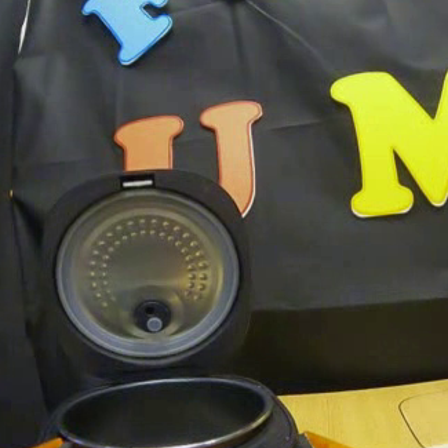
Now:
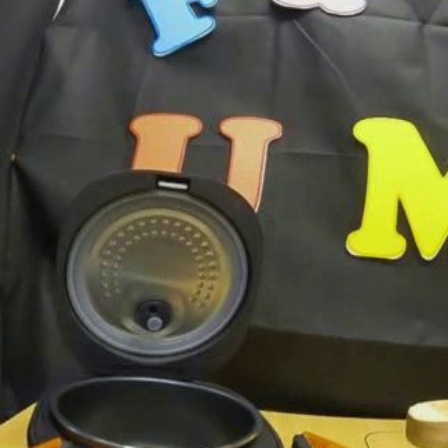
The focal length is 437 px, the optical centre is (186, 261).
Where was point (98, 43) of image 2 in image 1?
[66, 65]
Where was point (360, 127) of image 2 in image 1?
[337, 88]
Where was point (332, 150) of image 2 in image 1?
[316, 118]
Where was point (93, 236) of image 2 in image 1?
[74, 249]
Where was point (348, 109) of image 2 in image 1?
[321, 74]
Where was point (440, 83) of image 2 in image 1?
[405, 28]
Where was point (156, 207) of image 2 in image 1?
[128, 208]
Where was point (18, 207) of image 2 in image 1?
[27, 240]
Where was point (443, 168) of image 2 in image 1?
[430, 111]
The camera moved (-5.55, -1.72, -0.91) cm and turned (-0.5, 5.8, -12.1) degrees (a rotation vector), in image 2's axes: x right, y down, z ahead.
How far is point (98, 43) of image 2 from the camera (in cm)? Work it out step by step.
In image 1: (66, 65)
Lens distortion: too large to triangulate
Depth ≈ 90.8 cm
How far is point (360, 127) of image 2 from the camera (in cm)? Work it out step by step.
In image 1: (337, 88)
Lens distortion: too large to triangulate
Depth ≈ 71.2 cm
